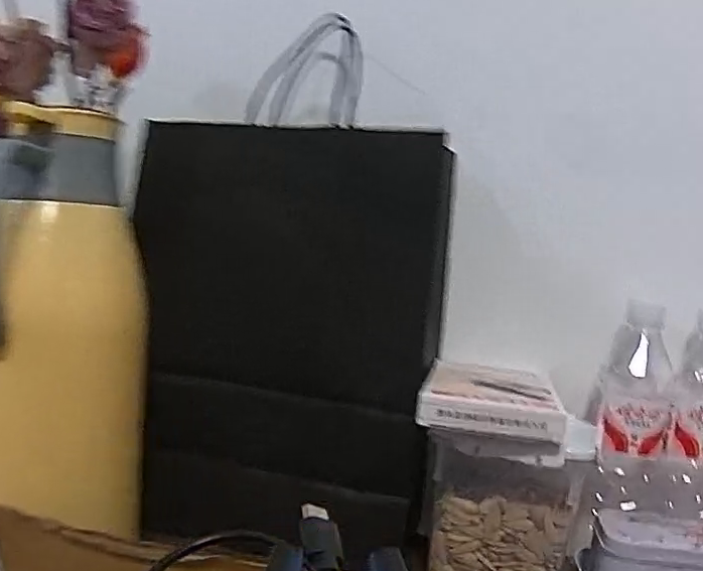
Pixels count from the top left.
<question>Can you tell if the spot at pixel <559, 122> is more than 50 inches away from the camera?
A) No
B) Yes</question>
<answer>A) No</answer>
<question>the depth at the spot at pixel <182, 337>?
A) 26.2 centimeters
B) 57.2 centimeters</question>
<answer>B) 57.2 centimeters</answer>
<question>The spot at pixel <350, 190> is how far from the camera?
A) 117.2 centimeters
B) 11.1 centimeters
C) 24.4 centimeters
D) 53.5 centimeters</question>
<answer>D) 53.5 centimeters</answer>
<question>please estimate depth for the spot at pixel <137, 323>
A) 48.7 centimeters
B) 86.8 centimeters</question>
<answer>A) 48.7 centimeters</answer>
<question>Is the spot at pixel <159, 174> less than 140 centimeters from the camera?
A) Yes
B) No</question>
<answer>A) Yes</answer>
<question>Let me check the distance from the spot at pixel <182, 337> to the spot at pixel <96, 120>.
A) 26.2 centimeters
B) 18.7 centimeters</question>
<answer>B) 18.7 centimeters</answer>
